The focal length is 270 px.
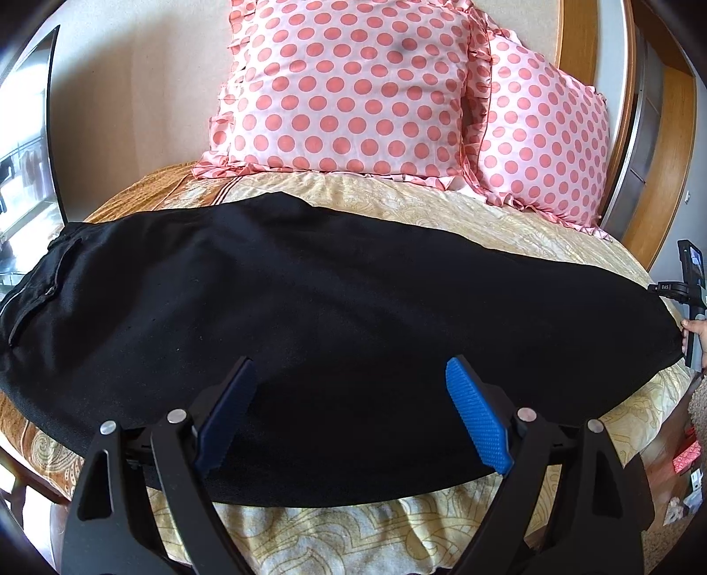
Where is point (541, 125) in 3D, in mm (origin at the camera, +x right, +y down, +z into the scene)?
(372, -323, 365)

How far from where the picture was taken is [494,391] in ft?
0.271

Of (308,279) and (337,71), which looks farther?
(337,71)

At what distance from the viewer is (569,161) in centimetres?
38.7

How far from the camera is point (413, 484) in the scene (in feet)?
0.318

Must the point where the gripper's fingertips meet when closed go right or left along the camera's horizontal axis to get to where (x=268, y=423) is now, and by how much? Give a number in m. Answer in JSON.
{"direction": "left", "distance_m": 0.039}

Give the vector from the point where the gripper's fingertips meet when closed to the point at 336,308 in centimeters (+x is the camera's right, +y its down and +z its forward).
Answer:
(-1.0, -2.2, 4.4)

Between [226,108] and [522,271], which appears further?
[226,108]

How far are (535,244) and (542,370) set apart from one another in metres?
0.256

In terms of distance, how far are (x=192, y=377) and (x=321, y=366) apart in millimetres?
71

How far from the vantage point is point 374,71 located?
344 millimetres

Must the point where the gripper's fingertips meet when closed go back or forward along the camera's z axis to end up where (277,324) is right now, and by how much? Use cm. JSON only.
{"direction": "forward", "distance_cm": 2.9}

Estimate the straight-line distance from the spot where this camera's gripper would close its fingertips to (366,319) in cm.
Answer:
4.7

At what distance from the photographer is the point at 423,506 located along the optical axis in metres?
0.092

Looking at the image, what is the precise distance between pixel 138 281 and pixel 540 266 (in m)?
0.393

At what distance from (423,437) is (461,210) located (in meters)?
0.343

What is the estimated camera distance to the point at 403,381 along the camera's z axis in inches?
5.65

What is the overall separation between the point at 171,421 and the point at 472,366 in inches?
6.27

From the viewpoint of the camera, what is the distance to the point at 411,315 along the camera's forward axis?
184mm

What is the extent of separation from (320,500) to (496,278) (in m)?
0.229

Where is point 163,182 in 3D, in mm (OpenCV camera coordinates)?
(-337, -190, 370)

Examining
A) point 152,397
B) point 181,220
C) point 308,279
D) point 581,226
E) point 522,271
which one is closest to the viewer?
point 152,397

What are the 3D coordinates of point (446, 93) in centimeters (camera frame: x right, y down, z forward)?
(16.8, -35.1, 37.3)

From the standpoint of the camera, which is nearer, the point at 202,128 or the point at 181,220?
the point at 181,220

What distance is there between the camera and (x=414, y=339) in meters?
0.168

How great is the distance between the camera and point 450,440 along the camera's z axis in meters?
0.114

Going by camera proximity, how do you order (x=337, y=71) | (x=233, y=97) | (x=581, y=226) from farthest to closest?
(x=581, y=226) > (x=233, y=97) > (x=337, y=71)
